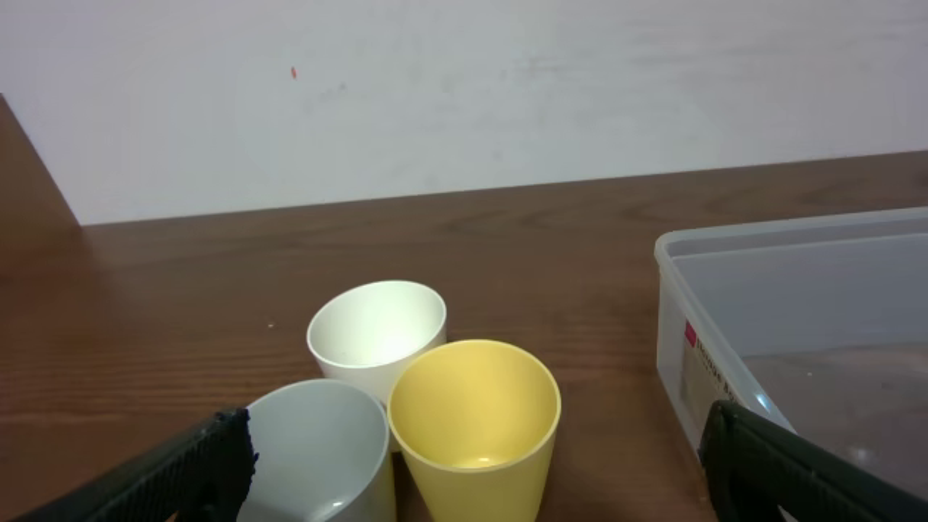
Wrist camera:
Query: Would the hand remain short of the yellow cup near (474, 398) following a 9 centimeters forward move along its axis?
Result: Yes
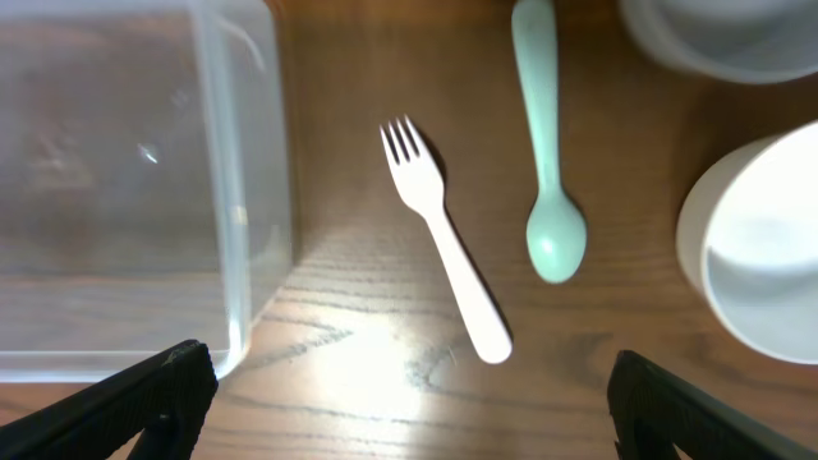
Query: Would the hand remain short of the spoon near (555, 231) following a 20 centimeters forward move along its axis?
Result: No
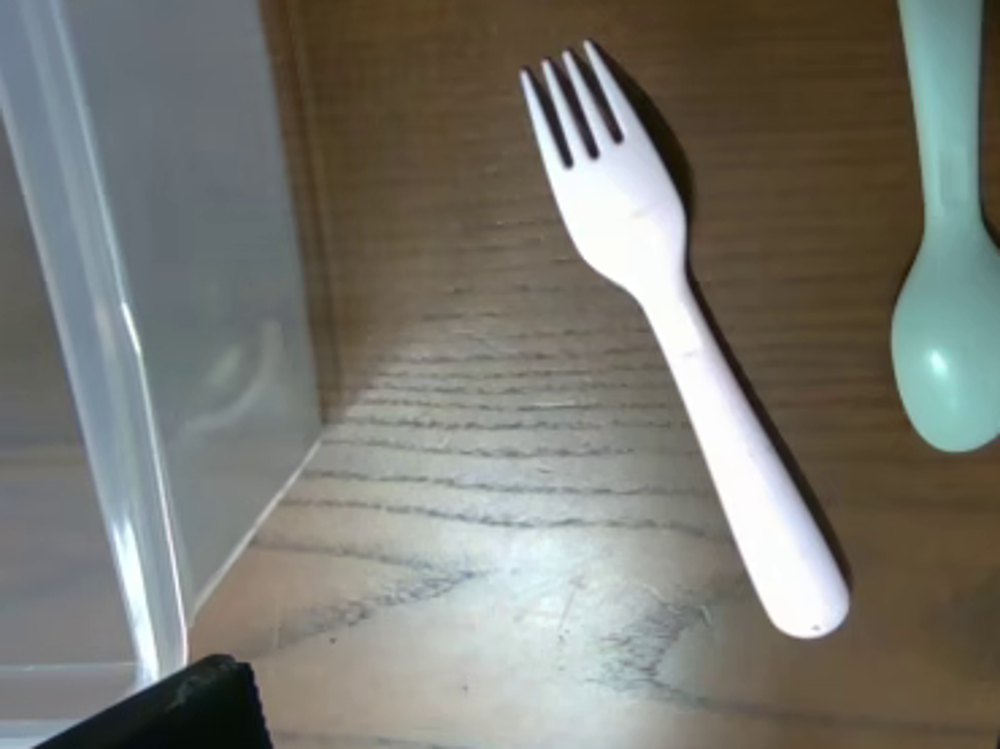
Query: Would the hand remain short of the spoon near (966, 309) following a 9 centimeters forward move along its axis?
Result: Yes
